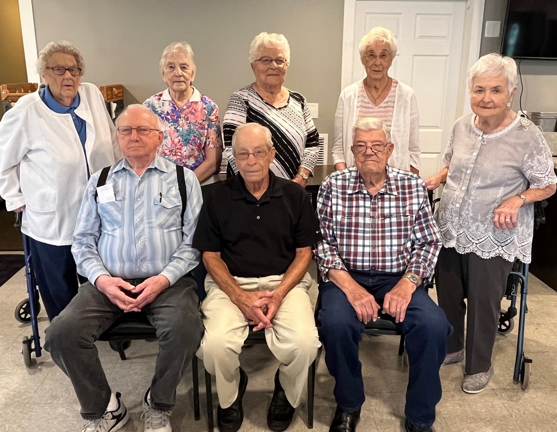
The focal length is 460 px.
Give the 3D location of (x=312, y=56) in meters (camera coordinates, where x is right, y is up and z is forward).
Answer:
(0.29, 1.37, 3.99)

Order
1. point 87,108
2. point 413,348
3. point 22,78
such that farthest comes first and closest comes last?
point 22,78 → point 87,108 → point 413,348

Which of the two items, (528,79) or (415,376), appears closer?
(415,376)

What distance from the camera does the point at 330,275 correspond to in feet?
6.58

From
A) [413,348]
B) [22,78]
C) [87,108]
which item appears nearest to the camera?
[413,348]

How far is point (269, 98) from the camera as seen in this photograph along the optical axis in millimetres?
2363

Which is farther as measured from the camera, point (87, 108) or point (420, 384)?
point (87, 108)

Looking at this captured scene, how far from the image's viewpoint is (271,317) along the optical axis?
1854 millimetres

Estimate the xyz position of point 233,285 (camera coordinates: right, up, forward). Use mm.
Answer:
(-185, -287, 1920)

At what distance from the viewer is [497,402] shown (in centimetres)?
209

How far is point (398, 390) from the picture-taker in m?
2.19

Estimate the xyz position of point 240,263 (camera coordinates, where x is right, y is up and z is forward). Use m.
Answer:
(-0.16, -0.20, 2.00)

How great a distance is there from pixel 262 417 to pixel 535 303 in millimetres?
2072

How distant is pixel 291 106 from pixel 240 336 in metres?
1.20

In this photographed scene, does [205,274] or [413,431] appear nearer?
[413,431]

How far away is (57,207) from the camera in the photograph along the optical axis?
6.93 ft

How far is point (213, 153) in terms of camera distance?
238cm

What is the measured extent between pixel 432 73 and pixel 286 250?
2.90 metres

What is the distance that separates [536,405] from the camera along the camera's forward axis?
2.07 meters

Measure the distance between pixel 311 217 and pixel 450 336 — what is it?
3.26 ft

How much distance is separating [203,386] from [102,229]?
89 centimetres

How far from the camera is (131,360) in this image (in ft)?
8.02

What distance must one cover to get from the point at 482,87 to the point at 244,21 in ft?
8.28
